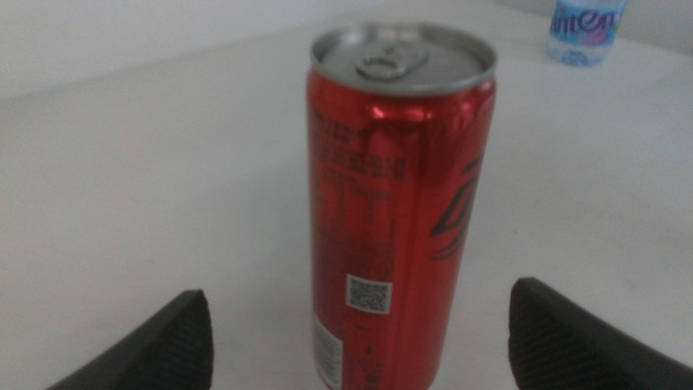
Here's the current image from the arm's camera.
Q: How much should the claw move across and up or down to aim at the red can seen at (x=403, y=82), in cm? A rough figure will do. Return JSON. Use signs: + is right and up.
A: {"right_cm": 1, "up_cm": 5}
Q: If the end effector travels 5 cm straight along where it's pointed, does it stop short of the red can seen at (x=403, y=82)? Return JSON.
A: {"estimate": false}
